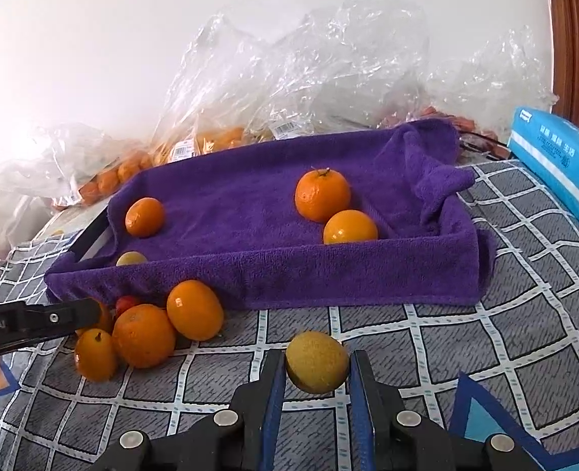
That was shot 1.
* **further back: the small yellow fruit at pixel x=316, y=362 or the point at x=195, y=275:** The point at x=195, y=275.
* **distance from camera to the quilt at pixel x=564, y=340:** 4.0 inches.
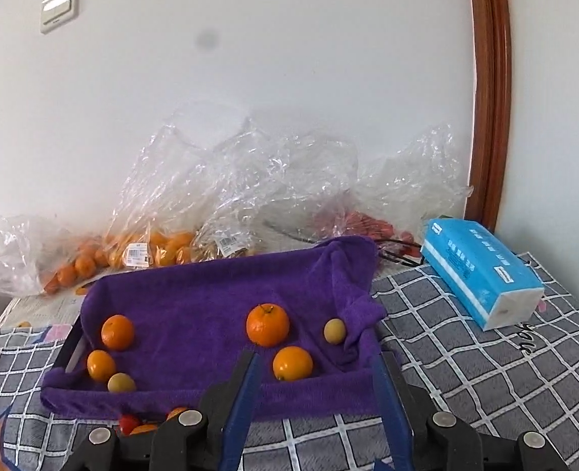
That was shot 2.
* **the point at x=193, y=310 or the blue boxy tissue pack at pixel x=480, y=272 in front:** The blue boxy tissue pack at pixel x=480, y=272.
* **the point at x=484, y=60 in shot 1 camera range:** 13.1 inches.
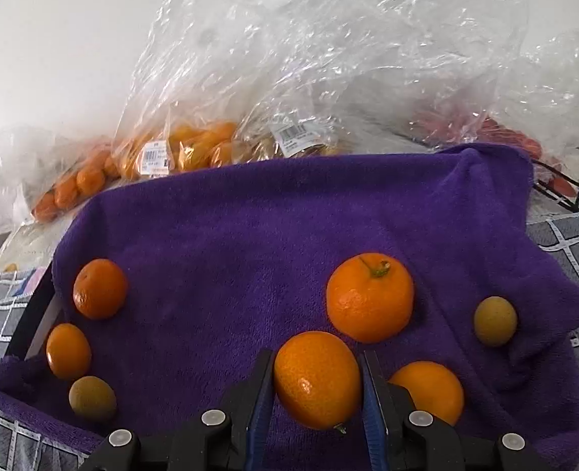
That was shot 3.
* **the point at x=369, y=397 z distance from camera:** 3.3 inches.
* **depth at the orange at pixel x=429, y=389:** 3.8 inches.
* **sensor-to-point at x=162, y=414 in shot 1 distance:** 5.2 inches.
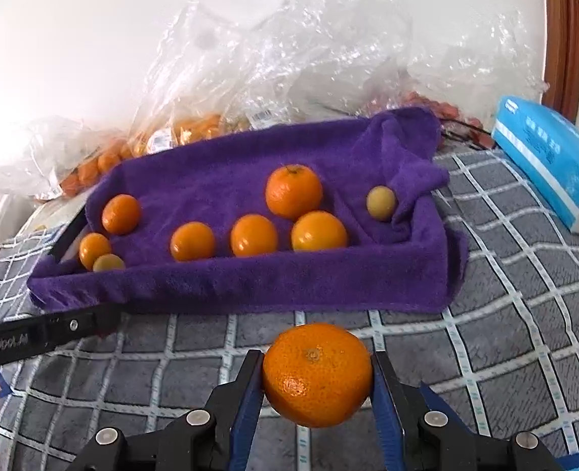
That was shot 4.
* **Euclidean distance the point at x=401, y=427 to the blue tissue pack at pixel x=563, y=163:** 9.5 inches.
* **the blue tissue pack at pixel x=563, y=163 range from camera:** 6.7 inches.
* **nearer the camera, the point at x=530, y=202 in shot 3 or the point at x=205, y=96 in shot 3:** The point at x=530, y=202 in shot 3.
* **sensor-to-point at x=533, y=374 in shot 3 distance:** 4.0 inches.
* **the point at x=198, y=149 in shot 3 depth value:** 11.4 inches.
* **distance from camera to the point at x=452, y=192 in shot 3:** 7.7 inches.
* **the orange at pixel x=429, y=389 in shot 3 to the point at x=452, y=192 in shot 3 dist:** 5.7 inches.
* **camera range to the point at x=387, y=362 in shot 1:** 5.2 inches.
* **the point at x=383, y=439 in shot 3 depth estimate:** 2.5 inches.
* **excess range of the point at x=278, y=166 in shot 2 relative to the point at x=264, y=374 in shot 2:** 2.8 inches.
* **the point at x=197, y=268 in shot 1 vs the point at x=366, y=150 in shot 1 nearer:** The point at x=197, y=268 in shot 1.
